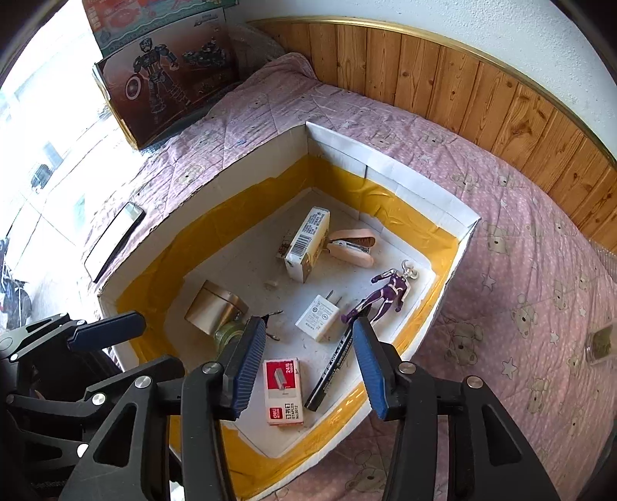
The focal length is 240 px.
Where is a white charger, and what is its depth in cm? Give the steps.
Location: (317, 317)
Endpoints: (310, 304), (333, 322)
Apparent span = sqrt((333 - 310)^2 + (322 - 304)^2) = 29 px
Physical span: about 3.1 cm
Distance from the camera = focal length * physical span / apparent span = 240 * 3.1 / 29 = 25.7 cm
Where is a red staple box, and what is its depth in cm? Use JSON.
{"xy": [283, 390], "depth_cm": 21.1}
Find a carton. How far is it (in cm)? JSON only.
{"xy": [306, 244], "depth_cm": 24.4}
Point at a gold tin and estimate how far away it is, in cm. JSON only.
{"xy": [214, 306], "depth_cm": 22.7}
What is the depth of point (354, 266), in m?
0.286
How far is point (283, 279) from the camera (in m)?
0.285
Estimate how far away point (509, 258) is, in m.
0.272
